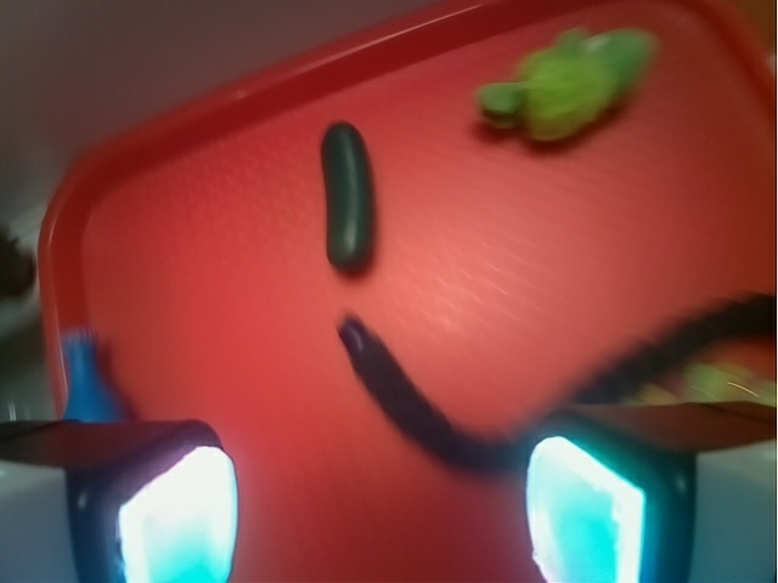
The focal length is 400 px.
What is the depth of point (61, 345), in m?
0.21
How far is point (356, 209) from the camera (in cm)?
19.5
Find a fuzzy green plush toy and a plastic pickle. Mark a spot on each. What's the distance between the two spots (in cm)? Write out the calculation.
Fuzzy green plush toy: pixel (564, 78), depth ≈ 16.9 cm
Plastic pickle: pixel (347, 194), depth ≈ 19.5 cm
Offset across the image ≈ 10.7 cm
Depth offset = 19.5 − 16.9 = 2.6 cm
Straight-line distance = √(offset across the image² + depth offset²) = √(10.7² + 2.6²) = 11.0 cm
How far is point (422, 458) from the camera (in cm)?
18.1
